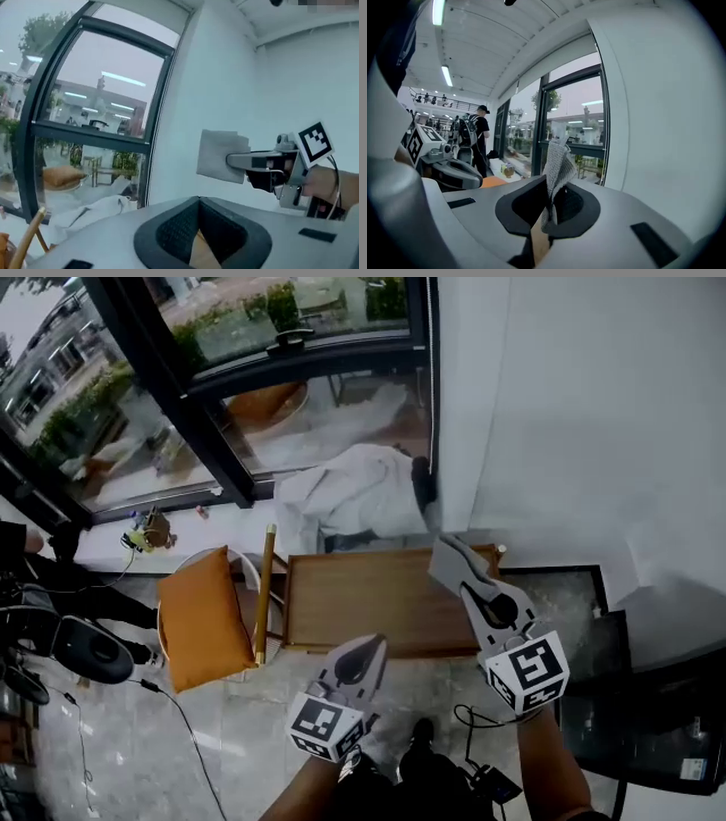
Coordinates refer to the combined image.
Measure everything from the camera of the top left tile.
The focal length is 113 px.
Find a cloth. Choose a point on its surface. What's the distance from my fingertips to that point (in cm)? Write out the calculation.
Where the fingertips would meet: pixel (203, 194), depth ≈ 11.0 cm
Cloth: pixel (216, 155), depth ≈ 23.1 cm
Forward = object depth - fingertip depth = 23.1 - 11.0 = 12.1 cm
Right of the fingertips ≈ 3.5 cm
Down from the fingertips ≈ -2.7 cm
Straight-line distance = √(forward² + right² + down²) = √(12.1² + 3.5² + (-2.7)²) = 12.9 cm
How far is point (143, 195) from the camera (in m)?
0.74
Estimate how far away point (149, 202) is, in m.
0.71
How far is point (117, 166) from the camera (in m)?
0.73
